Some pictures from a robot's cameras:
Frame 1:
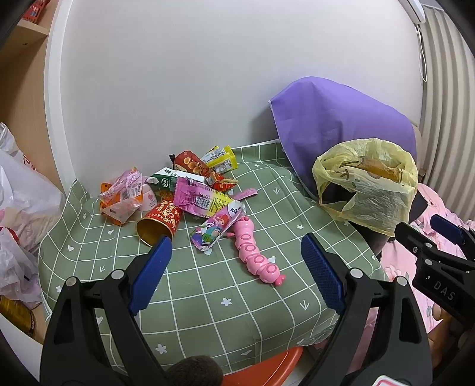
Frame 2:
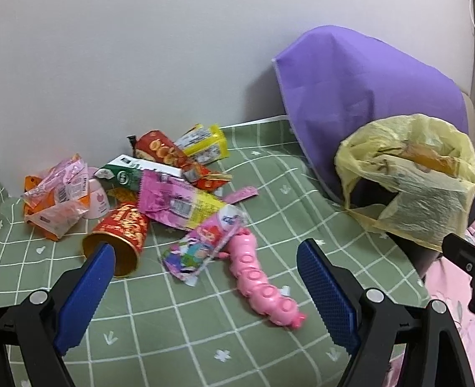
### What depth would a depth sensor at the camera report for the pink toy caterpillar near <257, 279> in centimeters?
24.8

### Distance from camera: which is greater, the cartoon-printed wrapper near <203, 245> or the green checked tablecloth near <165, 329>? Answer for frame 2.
cartoon-printed wrapper

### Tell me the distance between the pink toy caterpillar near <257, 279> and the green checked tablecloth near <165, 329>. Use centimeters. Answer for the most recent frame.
10.3

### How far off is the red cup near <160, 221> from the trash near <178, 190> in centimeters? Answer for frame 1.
7.5

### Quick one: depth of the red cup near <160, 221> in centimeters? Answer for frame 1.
25.5

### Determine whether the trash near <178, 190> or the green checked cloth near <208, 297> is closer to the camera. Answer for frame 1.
green checked cloth

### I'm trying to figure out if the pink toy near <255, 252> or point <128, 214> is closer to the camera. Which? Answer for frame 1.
pink toy near <255, 252>

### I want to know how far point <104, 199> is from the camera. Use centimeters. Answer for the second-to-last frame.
30.5

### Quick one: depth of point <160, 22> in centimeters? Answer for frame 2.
31.4

